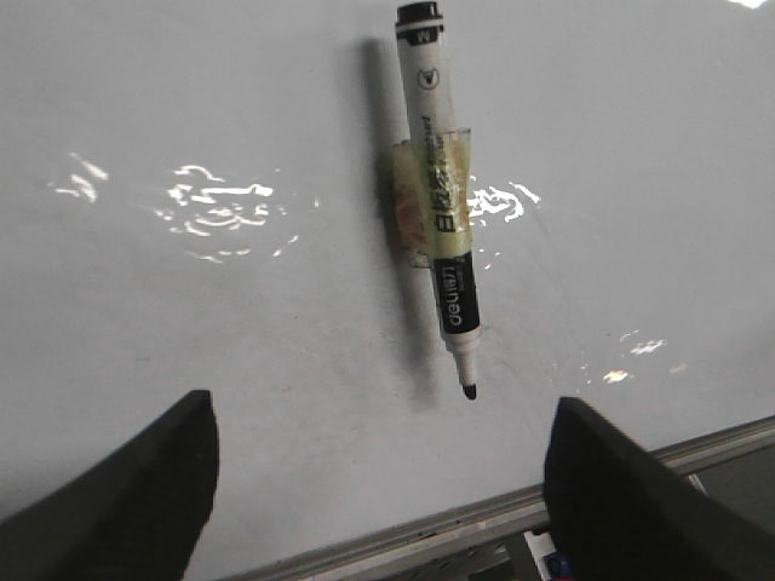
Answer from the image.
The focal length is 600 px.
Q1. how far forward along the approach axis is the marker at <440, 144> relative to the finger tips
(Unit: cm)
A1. 9.4 cm more.

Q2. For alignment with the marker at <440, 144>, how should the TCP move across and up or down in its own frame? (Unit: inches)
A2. You'd move 0.7 in to the right and 1.6 in up.

